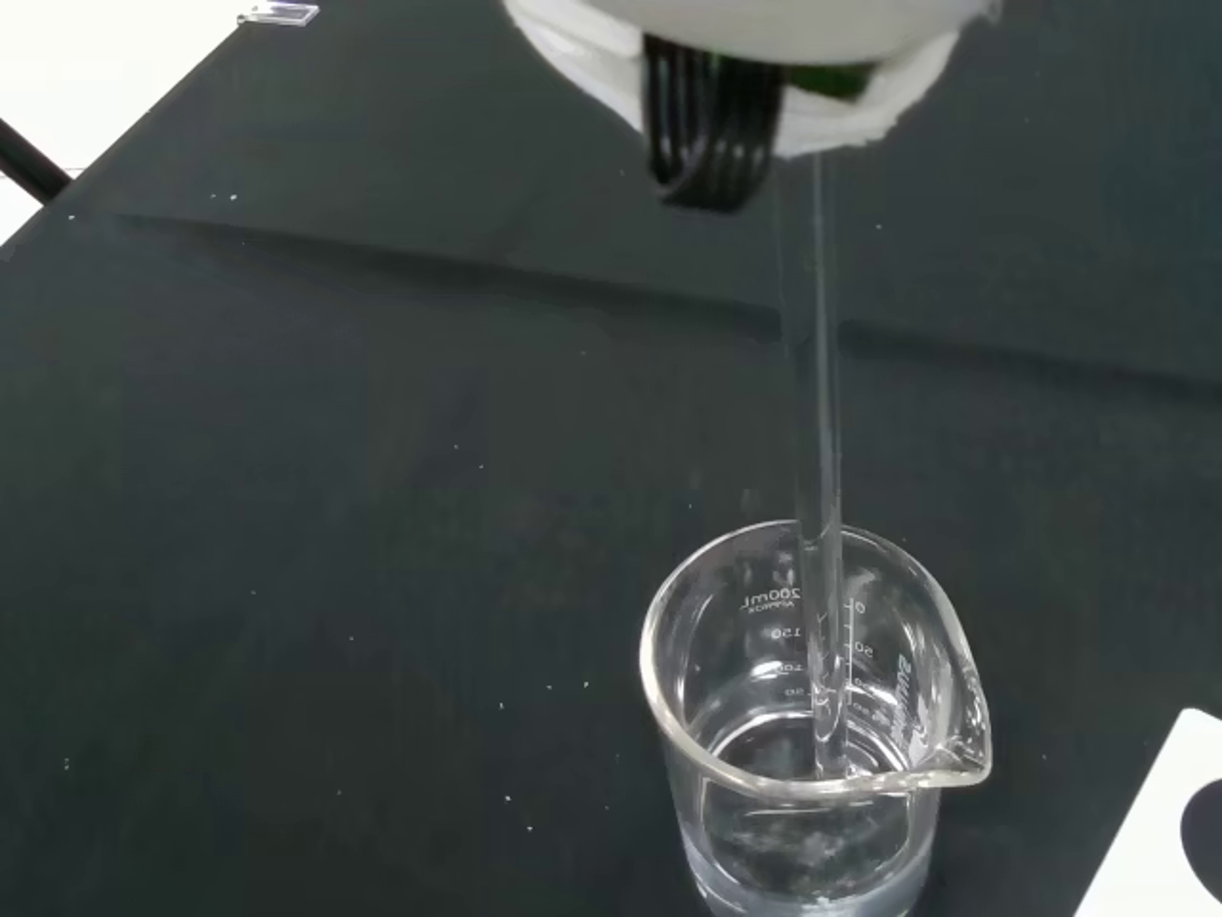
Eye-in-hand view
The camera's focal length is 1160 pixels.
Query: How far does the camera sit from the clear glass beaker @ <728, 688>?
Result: 11.8 inches
